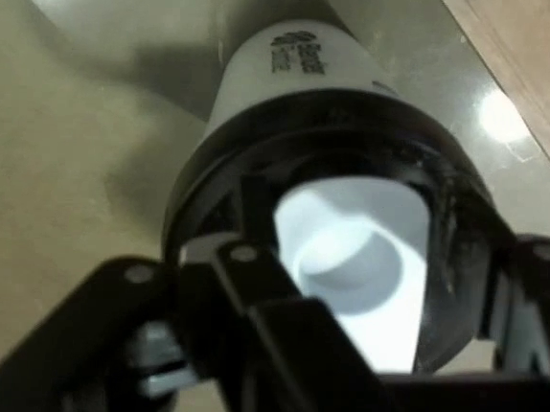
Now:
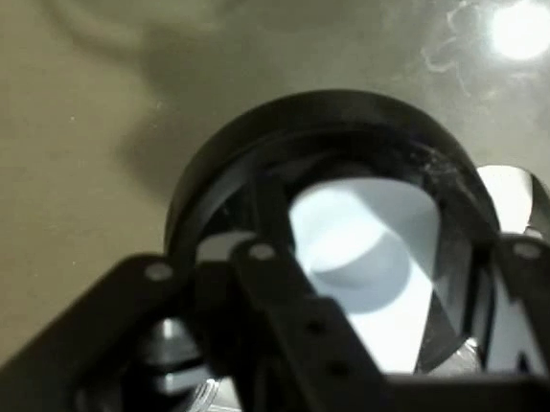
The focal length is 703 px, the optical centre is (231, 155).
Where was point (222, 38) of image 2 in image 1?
hidden
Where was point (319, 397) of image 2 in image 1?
on the gripper
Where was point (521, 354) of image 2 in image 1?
on the gripper
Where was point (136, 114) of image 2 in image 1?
hidden
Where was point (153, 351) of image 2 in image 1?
on the gripper
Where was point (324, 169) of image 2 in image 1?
moved
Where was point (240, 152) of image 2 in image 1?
moved
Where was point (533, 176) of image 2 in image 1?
hidden
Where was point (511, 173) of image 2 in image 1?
hidden
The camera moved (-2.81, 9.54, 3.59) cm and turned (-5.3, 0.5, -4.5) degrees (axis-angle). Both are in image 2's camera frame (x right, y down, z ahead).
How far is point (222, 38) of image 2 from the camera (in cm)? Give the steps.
In image 1: hidden, so can't triangulate
Depth by eye ≈ 34.1 cm
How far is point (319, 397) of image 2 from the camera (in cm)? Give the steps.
In image 1: it moves with the camera, so can't triangulate
Depth by eye ≈ 8.3 cm
